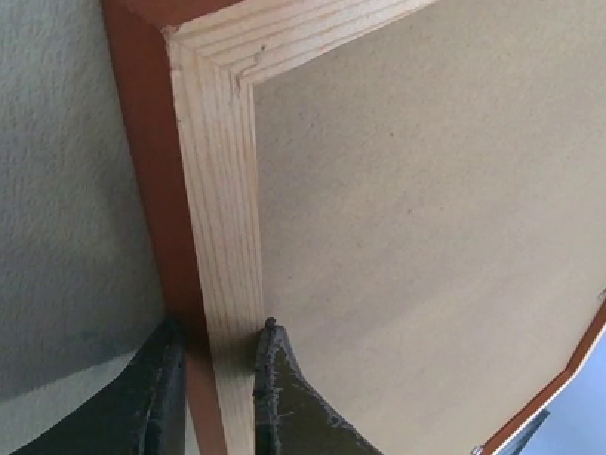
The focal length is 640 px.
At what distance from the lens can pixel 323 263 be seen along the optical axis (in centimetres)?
16.0

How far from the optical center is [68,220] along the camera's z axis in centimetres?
10.8

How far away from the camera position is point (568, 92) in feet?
0.66

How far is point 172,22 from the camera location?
81 millimetres

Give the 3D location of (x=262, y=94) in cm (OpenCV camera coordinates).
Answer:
(-0.7, -2.3, 11.1)

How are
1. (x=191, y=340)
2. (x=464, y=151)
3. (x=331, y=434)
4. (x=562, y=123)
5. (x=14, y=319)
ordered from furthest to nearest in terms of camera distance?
(x=562, y=123), (x=464, y=151), (x=191, y=340), (x=14, y=319), (x=331, y=434)

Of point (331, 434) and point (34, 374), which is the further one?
point (34, 374)

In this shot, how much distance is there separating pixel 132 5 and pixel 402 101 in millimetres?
73

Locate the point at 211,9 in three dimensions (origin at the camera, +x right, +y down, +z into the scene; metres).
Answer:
(-0.012, -0.029, 0.083)

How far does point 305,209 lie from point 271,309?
0.03 m

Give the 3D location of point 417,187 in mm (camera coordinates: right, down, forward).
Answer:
(30, -10, 170)

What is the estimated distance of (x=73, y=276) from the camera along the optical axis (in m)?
0.12

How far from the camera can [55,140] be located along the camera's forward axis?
0.10 m

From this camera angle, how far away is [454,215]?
198mm

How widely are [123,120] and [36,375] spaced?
5.7 cm

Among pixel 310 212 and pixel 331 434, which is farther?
pixel 310 212

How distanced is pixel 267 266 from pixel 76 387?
1.95 inches

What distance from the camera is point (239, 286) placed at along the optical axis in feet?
0.40

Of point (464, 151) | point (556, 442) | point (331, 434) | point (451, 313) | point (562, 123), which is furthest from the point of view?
point (556, 442)

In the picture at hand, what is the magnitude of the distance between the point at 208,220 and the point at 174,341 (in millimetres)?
31

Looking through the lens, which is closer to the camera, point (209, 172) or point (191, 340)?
point (209, 172)

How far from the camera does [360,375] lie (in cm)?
22.4

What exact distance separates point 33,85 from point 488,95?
116 millimetres
